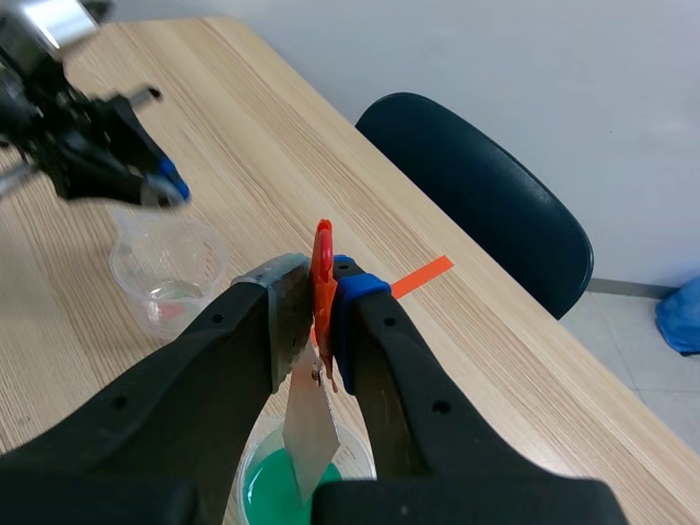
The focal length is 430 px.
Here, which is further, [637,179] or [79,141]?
[637,179]

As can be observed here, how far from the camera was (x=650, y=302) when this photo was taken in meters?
1.757

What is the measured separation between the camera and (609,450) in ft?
1.483

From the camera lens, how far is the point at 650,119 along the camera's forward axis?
3.486ft

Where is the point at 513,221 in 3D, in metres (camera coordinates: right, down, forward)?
(0.223, -0.055, 0.606)

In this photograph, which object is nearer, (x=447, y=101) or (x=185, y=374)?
(x=185, y=374)

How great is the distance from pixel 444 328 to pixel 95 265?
1.249 feet

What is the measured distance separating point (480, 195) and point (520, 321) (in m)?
0.198

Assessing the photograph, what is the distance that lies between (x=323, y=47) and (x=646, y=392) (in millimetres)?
1525

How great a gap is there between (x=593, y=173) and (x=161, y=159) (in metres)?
1.198

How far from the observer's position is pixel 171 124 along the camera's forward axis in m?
0.592

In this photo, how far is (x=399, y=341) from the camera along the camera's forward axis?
81 millimetres

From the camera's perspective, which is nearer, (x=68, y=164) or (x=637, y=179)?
(x=68, y=164)

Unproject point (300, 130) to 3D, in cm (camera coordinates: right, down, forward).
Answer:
(-8.6, -19.9, 65.7)

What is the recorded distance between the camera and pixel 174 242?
400 millimetres

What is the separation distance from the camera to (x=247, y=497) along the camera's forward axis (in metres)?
0.324

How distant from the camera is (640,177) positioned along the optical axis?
3.999 feet
